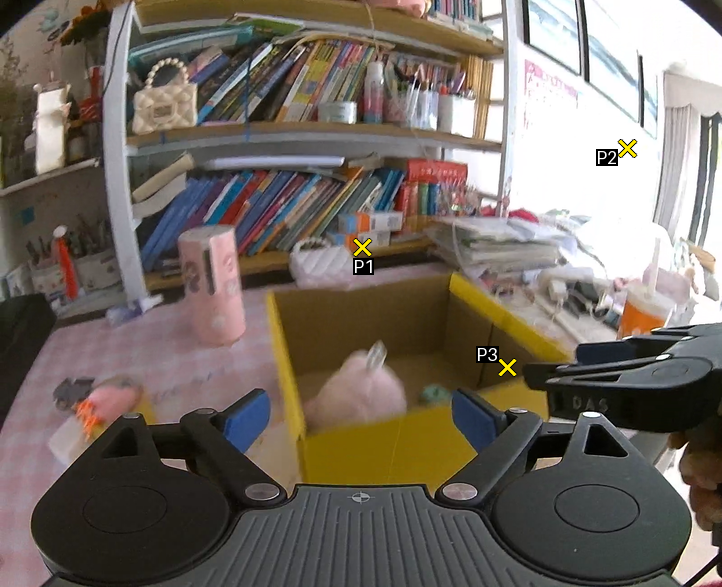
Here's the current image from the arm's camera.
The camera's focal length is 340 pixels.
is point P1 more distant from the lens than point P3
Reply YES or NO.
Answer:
YES
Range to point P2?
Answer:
164 centimetres
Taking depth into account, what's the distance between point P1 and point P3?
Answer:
50 centimetres
